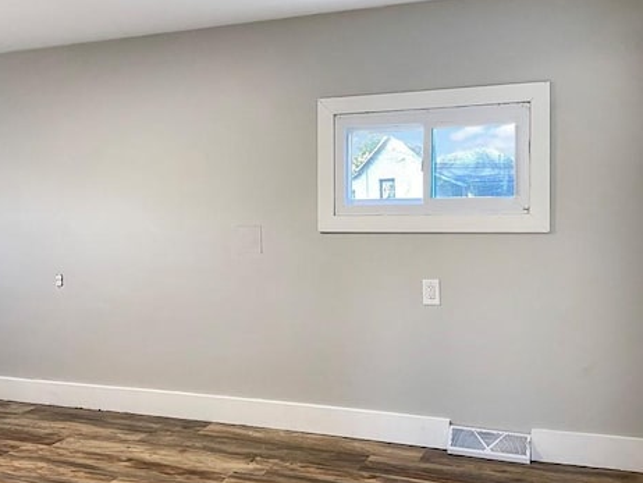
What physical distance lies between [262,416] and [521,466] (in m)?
1.44

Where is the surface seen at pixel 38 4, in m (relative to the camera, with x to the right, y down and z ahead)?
(-1.45, -1.21, 3.45)

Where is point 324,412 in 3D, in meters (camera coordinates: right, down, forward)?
(0.02, 0.93, 3.52)

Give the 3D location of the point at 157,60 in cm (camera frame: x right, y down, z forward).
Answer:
(-97, -107, 396)

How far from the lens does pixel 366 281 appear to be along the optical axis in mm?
3438

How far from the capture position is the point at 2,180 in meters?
4.43

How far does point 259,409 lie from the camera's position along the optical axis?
3.68 m

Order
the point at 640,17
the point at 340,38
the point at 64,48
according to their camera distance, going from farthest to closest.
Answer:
1. the point at 64,48
2. the point at 340,38
3. the point at 640,17

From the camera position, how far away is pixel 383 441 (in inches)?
133

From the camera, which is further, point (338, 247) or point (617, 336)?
point (338, 247)

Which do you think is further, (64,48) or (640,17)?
(64,48)

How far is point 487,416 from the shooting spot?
10.5 ft

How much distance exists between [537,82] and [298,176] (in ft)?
4.31

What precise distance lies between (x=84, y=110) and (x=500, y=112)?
2552 mm

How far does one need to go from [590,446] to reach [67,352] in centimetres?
314

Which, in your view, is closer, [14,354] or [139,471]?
[139,471]

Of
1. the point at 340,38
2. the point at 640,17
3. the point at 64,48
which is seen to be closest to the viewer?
the point at 640,17

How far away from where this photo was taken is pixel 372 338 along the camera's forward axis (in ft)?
11.2

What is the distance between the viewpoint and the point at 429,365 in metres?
3.30

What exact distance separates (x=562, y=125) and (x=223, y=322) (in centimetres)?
211

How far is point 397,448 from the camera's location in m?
3.26

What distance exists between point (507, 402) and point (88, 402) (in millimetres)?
2589

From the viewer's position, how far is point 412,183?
3376mm
